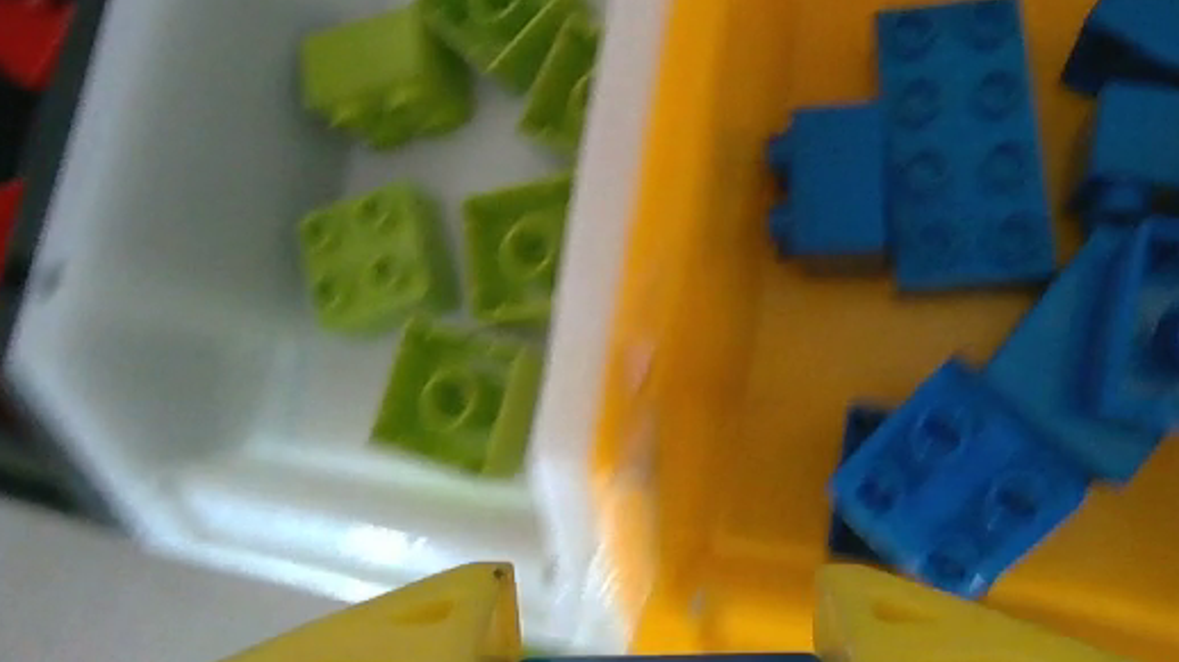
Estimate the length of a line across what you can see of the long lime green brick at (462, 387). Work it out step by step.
Real size ~ 3.0 cm
Endpoints: (443, 460), (477, 332)
Size in the image = sqrt((477 - 443)**2 + (460 - 332)**2) = 132 px
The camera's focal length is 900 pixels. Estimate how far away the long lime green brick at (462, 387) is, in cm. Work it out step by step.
Distance from the camera = focal length * real size / size in the image = 900 * 3.0 / 132 = 20.5 cm
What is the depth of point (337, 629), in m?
0.076
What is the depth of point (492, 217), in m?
0.216
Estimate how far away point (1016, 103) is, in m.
0.189
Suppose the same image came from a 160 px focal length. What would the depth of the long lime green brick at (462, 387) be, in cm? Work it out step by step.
Distance from the camera = focal length * real size / size in the image = 160 * 3.0 / 132 = 3.6 cm
